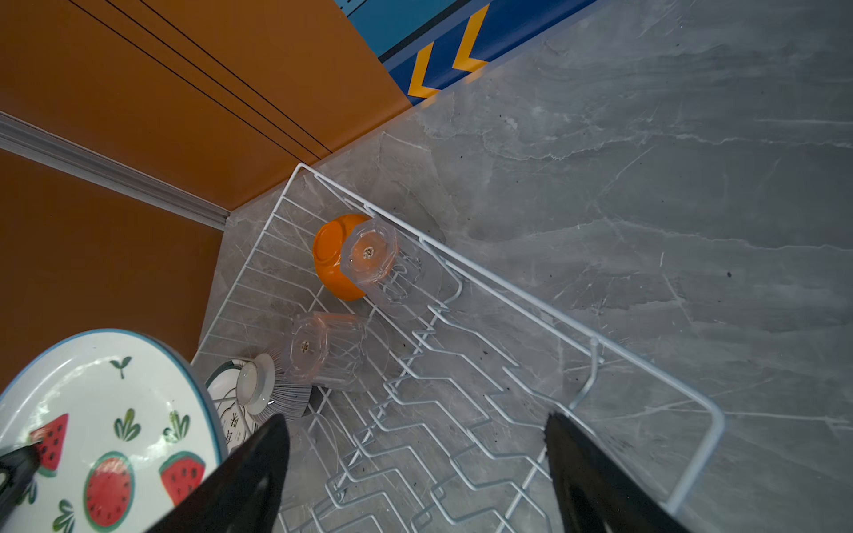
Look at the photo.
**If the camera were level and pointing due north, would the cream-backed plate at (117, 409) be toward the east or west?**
West

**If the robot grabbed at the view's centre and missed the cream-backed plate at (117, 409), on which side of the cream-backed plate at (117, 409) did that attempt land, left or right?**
Right

